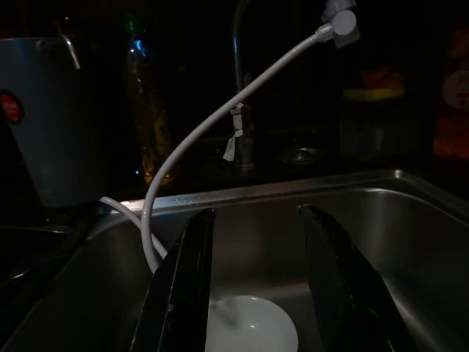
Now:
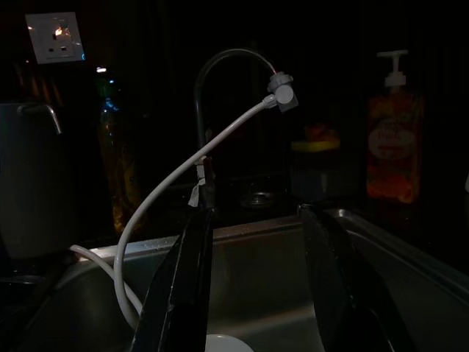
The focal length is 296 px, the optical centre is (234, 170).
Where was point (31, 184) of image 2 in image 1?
[57, 131]
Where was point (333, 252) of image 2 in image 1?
on the gripper
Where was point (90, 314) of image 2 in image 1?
[121, 267]
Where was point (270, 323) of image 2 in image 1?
[307, 288]
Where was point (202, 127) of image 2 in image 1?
[240, 69]
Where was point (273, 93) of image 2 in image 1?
[330, 22]
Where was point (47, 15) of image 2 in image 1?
out of view
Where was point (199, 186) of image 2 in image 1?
[236, 138]
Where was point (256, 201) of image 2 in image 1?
[298, 157]
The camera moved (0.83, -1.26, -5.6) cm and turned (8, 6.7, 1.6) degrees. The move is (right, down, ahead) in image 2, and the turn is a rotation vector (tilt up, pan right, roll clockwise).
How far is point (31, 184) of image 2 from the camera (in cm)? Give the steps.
Match in image 1: (57, 131)
Lens distortion: small
With the camera's turn undone = (57, 131) rotated by (-8, -6.7, -1.6) degrees = (7, 177)
Parallax in x = 7 - 31 = -24 px
Pixels from centre = 7 - 234 = -227 px
Depth = (focal length · move right - pixels from centre · move ahead) / parallax = (296 · 0.83 - (-227) · (-5.6)) / (-24) = (245.68 - 1271.2) / (-24) = -1025.52 / (-24) = 42.7 cm
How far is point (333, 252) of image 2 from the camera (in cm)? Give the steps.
Match in image 1: it moves with the camera, so can't triangulate
Estimated depth ≈ 7.7 cm
